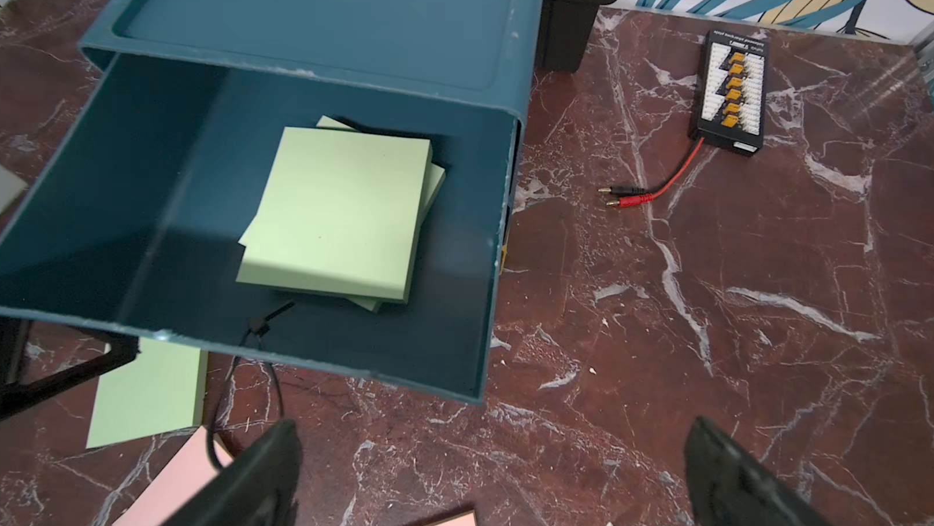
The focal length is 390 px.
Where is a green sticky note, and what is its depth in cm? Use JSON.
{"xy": [148, 394], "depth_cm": 30.8}
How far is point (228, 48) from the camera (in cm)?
16.4
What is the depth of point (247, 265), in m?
0.175
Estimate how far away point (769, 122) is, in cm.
42.9
